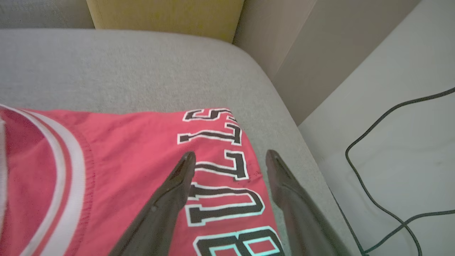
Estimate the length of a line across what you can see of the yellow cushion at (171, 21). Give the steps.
Physical size ≈ 29.0 cm
Opposite edges: (93, 21), (237, 21)
Size in pixels = 237 - 93 = 144 px
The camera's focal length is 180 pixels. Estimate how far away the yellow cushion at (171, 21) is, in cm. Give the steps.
Depth = focal length · physical size / size in pixels = 180 · 29.0 / 144 = 36.2 cm
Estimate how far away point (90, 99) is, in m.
0.176
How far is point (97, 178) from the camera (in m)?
0.128
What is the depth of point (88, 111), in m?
0.169
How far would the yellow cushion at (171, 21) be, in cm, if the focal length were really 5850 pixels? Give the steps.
Depth = focal length · physical size / size in pixels = 5850 · 29.0 / 144 = 1178.1 cm
